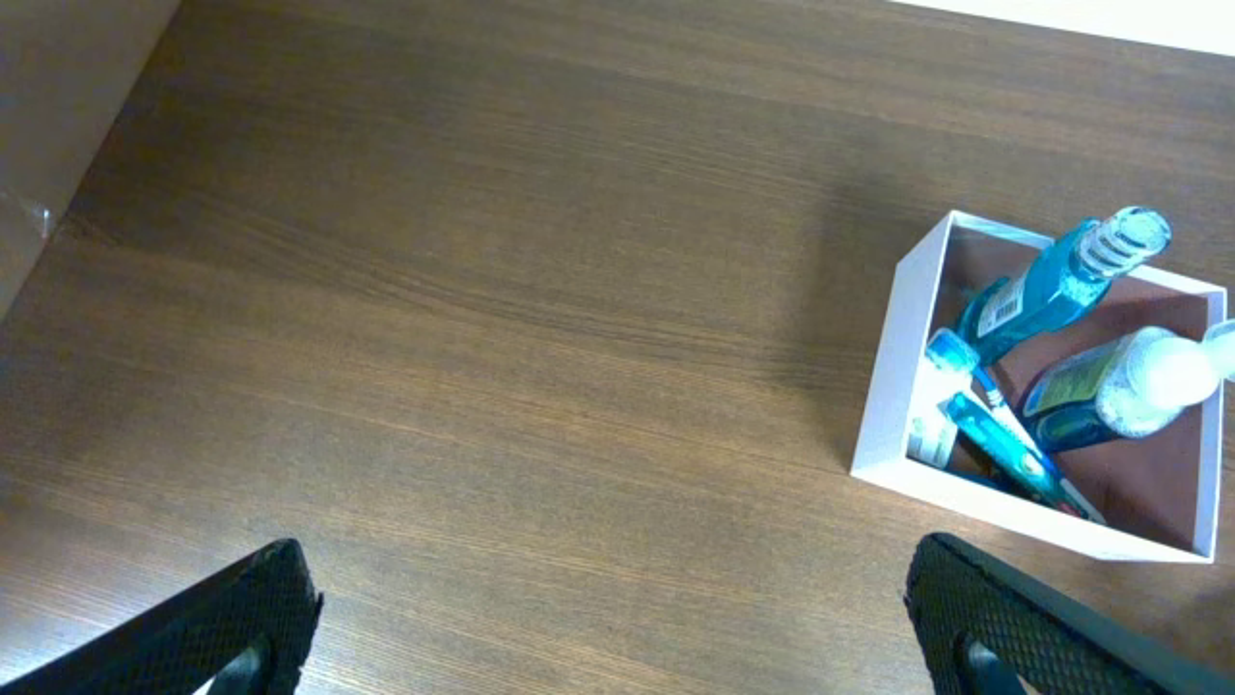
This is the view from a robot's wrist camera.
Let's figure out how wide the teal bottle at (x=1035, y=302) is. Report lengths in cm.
Approximately 4.8 centimeters.
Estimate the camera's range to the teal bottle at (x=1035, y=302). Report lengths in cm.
I'd say 40.8 centimeters.
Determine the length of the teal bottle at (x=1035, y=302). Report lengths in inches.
around 5.9 inches
